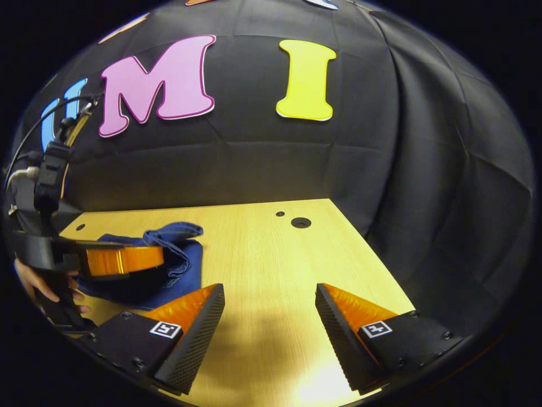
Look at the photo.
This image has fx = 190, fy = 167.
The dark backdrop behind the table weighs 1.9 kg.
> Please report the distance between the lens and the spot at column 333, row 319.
about 8.9 cm
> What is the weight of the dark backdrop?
1.9 kg
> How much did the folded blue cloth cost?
The photo can't tell us what the blue cloth cost.
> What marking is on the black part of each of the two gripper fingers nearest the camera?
A black and white square marker
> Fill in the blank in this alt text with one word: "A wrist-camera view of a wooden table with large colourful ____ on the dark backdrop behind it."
Letters
